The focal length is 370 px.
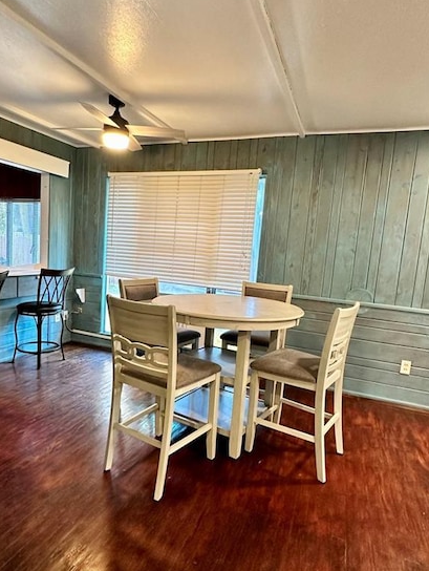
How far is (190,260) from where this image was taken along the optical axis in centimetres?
410

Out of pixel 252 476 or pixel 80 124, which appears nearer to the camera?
pixel 252 476

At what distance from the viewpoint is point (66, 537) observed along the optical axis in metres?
1.60

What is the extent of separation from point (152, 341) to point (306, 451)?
1413 mm

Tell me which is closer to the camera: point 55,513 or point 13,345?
point 55,513

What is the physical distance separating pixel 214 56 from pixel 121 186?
2462 millimetres

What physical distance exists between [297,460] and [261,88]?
251 cm

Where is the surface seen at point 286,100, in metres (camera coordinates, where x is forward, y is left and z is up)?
(2.71, -0.51, 1.33)

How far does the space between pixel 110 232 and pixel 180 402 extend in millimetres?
2371

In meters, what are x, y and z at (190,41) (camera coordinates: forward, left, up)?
(2.01, 0.14, 1.31)

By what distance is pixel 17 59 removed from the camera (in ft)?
7.66

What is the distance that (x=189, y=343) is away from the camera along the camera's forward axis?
304cm

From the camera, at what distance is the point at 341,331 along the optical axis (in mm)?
2212

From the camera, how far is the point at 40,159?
390 centimetres

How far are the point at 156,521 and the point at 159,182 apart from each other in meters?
3.37

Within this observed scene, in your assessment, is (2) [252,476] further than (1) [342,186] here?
No

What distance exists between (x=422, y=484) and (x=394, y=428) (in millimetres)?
729

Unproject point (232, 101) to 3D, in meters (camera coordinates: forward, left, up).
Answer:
(2.86, -0.13, 1.41)

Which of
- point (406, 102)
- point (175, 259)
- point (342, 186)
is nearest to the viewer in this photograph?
point (406, 102)

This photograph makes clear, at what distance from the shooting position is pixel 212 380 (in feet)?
7.27

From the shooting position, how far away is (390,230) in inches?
135

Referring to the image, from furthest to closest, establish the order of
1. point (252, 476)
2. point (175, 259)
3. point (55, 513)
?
point (175, 259) → point (252, 476) → point (55, 513)

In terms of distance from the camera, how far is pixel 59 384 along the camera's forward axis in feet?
10.7
